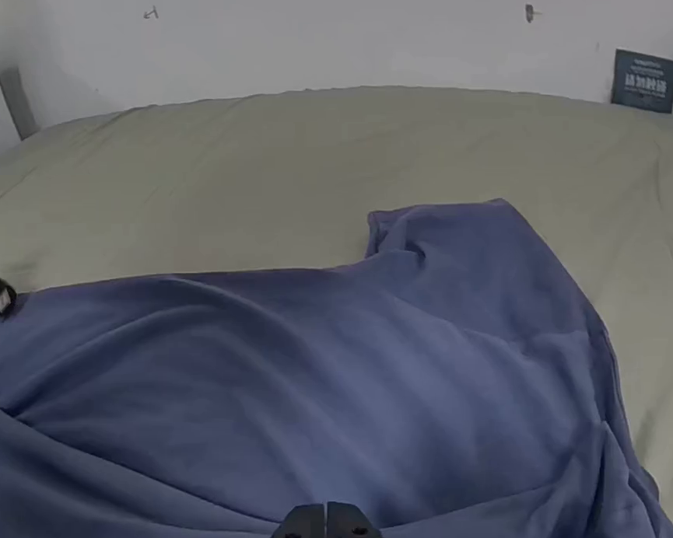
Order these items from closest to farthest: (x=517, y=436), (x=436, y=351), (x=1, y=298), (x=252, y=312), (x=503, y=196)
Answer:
(x=517, y=436) → (x=436, y=351) → (x=252, y=312) → (x=1, y=298) → (x=503, y=196)

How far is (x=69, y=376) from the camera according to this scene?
11.07 inches

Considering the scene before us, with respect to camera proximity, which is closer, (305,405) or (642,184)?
(305,405)

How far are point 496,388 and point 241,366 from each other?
0.539ft

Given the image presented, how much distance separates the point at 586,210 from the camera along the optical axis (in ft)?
1.458

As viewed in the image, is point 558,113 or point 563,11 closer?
point 558,113

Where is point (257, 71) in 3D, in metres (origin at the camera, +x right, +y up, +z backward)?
(-0.208, 0.543, -1.123)

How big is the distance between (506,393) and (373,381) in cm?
8.3

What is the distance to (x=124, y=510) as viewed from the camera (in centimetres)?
20.3

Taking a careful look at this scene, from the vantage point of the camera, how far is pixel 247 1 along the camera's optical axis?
1011 millimetres

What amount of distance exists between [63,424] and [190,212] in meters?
0.320

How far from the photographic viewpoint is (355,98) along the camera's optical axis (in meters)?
0.891

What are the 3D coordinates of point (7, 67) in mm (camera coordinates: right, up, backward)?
(-1189, 788, -1234)

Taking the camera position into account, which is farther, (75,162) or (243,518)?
(75,162)

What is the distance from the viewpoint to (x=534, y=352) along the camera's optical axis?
273 mm

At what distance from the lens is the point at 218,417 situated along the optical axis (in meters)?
0.254

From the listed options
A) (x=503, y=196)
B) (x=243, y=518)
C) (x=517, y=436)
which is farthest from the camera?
(x=503, y=196)

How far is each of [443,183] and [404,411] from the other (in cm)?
33.4

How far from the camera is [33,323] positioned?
347mm

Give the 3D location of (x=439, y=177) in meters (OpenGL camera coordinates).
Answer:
(0.126, 0.114, -0.530)

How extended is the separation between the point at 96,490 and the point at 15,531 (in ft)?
0.214

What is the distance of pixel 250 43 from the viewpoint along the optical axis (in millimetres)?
1079

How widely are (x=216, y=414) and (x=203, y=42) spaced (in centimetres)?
115.0
